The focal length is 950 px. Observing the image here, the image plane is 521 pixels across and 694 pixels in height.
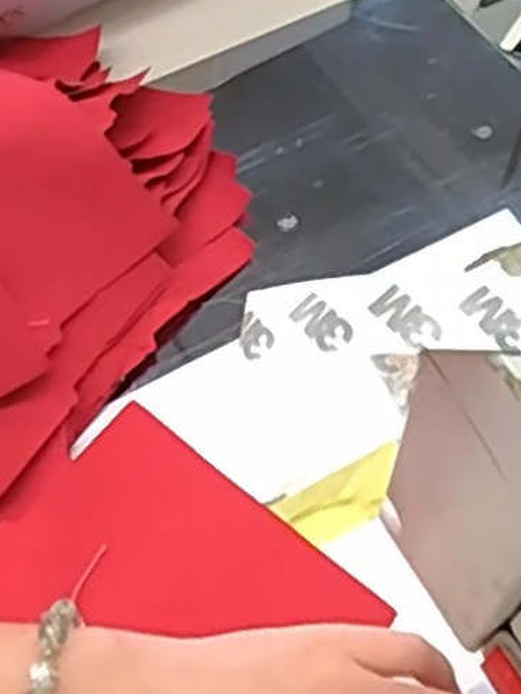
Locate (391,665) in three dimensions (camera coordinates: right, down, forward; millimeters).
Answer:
(42, 102, 331)

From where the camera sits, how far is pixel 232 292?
1.531ft

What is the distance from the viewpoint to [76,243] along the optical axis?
1.421 feet

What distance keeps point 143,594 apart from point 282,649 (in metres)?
0.08

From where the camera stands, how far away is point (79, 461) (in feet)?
1.35

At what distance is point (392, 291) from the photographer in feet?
0.58

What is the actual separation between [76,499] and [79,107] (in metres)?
0.19

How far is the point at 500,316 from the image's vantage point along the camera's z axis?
6.71 inches

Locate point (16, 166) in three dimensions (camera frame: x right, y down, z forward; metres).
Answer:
(-0.113, -0.083, 0.426)

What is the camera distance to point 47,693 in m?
0.32

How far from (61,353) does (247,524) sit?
0.360 ft

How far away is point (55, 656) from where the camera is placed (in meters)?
0.33

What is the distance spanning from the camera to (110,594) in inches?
15.54

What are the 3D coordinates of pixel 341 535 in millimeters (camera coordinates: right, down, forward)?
(33, 76, 409)

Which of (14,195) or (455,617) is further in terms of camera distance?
(14,195)

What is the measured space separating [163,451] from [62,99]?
0.18 metres

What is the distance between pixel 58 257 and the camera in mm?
428

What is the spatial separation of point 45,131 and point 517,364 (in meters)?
0.32

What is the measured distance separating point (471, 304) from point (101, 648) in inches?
8.37
